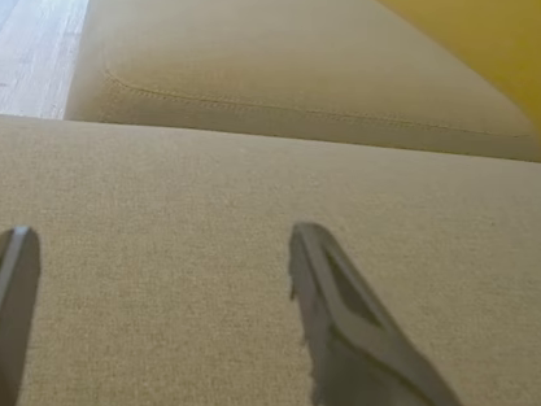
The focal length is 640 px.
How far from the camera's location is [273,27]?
88.1 centimetres

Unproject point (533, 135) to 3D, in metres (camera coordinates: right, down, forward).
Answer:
(0.318, -0.084, 0.839)

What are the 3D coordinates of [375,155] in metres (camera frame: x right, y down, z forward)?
(0.083, -0.039, 0.536)

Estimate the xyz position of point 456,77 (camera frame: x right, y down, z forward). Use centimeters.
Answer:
(24.2, -16.8, 89.1)

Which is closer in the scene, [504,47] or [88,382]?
[88,382]

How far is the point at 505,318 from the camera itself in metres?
0.353

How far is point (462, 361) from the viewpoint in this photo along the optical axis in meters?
0.317

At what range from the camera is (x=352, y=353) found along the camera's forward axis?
0.081 meters

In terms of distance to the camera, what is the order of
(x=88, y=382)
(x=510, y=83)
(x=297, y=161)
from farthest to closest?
(x=510, y=83) → (x=297, y=161) → (x=88, y=382)

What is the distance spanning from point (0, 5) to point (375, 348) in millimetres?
2149

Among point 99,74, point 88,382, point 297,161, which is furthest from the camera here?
point 99,74

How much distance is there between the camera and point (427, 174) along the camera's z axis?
0.505 m

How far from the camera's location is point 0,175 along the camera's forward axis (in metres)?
0.375

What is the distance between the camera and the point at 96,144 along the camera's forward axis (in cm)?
44.2

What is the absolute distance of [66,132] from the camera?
457 millimetres

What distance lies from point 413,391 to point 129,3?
2.983 ft

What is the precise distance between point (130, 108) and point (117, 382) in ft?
1.505

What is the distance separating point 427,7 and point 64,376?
3.658ft

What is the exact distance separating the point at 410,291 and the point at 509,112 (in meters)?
0.559

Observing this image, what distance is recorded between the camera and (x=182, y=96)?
0.678m

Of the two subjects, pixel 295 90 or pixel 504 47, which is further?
pixel 504 47

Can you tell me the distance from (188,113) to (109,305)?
41.3 cm
